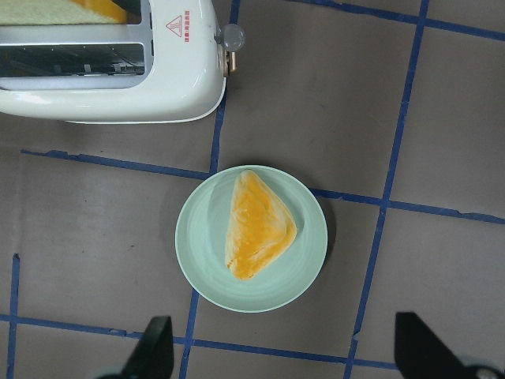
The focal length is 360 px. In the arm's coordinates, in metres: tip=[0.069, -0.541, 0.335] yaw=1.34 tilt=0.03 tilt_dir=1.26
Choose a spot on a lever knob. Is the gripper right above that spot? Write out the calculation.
Lever knob: at (230, 37)
Spot straight below the gripper: (258, 214)
Gap right in the image ≈ -0.026 m
Gap up in the image ≈ 0.181 m
Image right, in the arm's axes = (cos(yaw), sin(yaw)) = (cos(1.34), sin(1.34)) = (0.229, 0.973)
Image up, in the arm's axes = (-sin(yaw), cos(yaw)) = (-0.973, 0.229)
Move = gap right × image right + gap up × image up = -0.026 × (0.229, 0.973) + 0.181 × (-0.973, 0.229) = (-0.182, 0.016) m
Target = tip + move = (0.069, -0.541) + (-0.182, 0.016) = (-0.113, -0.525) m
Length of the move = √((-0.182)² + 0.016²) = 0.183 m
Lined up (within 0.02 m)? 0.183 ≥ 0.02, so no
